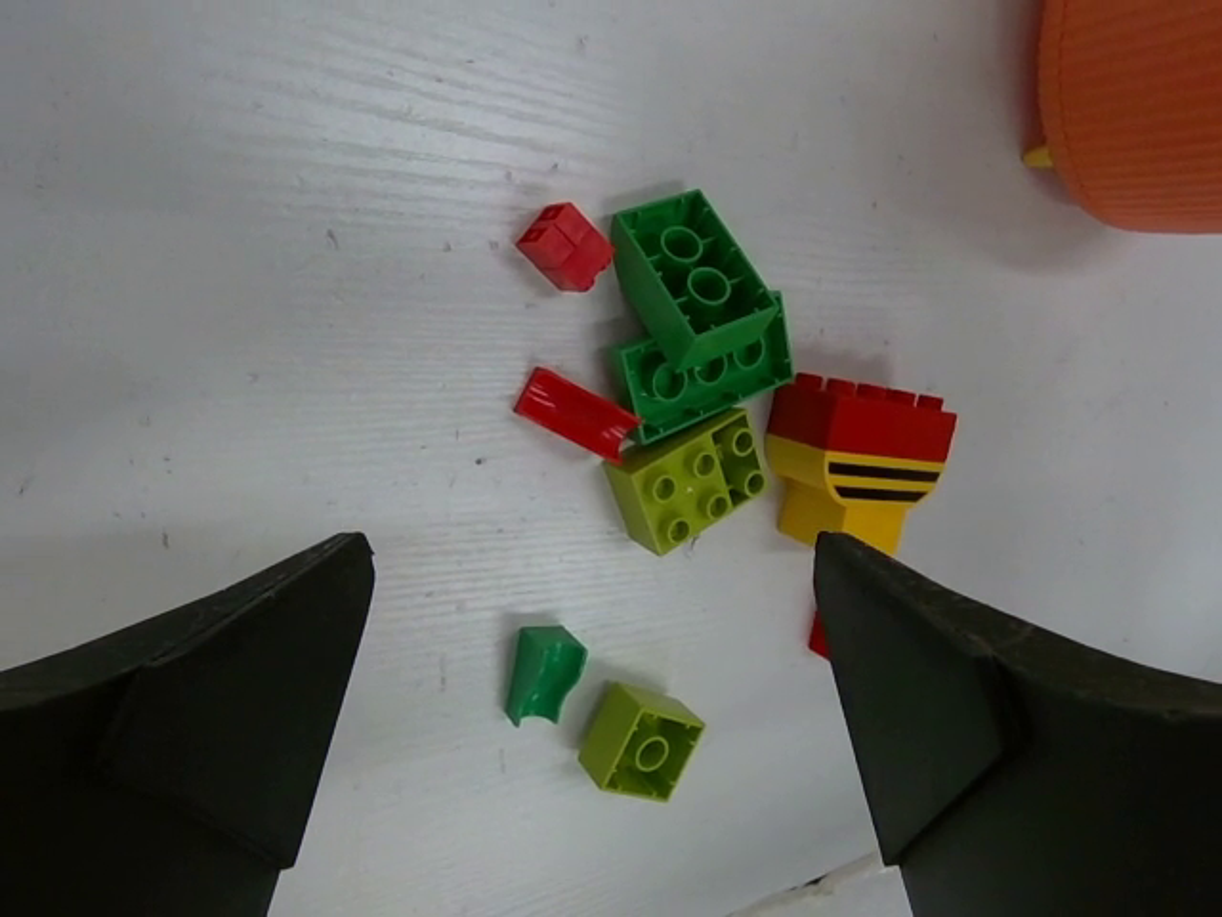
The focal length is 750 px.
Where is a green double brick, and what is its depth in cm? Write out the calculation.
Position in the image: (690, 281)
Edge pixels: (640, 207), (735, 351)
Size in the image = √((735 − 640)² + (351 − 207)²) = 173 px
Actual size ≈ 5.2 cm
Depth = focal length × actual size ÷ size in the image = 750 × 5.2 ÷ 173 = 22.5 cm
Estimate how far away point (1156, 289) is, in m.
0.380
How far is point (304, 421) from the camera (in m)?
0.200
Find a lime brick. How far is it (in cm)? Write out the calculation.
Position in the image: (642, 736)
Edge pixels: (619, 792), (661, 693)
Size in the image = √((661 − 619)² + (792 − 693)²) = 108 px
Actual size ≈ 3.6 cm
Depth = focal length × actual size ÷ size in the image = 750 × 3.6 ÷ 108 = 25.0 cm
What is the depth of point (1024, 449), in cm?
35.8
